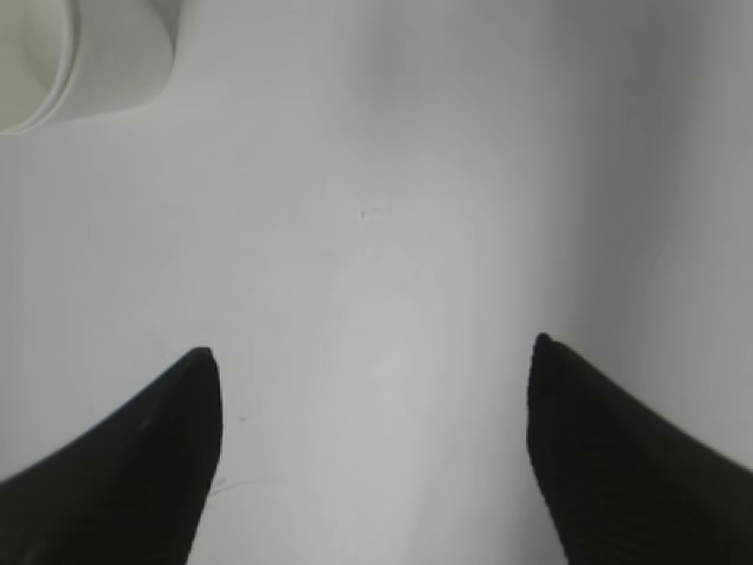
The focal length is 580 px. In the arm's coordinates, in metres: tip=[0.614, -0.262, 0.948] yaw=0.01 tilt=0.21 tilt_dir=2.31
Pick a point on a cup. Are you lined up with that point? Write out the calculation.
Cup: pixel (77, 58)
Where the gripper would land: (414, 230)
Gap right in the image ≈ -0.106 m
Gap up in the image ≈ 0.070 m
Image right, in the arm's axes = (cos(yaw), sin(yaw)) = (cos(0.01), sin(0.01)) = (1.000, 0.010)
Image up, in the arm's axes = (-sin(yaw), cos(yaw)) = (-0.010, 1.000)
Move = gap right × image right + gap up × image up = -0.106 × (1.000, 0.010) + 0.070 × (-0.010, 1.000) = (-0.107, 0.069) m
New position = tip + move = (0.614, -0.262) + (-0.107, 0.069) = (0.507, -0.193) m
Distance to move = √((-0.107)² + 0.069²) = 0.127 m
Lined up (within 0.02 m)? 0.127 ≥ 0.02, so no
